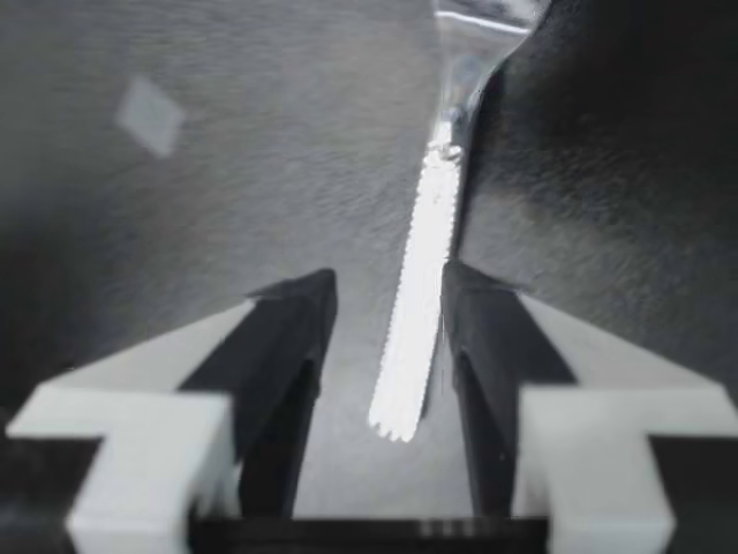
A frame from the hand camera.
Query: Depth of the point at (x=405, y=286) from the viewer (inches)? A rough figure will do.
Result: 8 inches from the camera.
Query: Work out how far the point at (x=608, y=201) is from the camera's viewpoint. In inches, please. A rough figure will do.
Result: About 6 inches.
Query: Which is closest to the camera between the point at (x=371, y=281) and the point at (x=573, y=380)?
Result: Going with the point at (x=573, y=380).
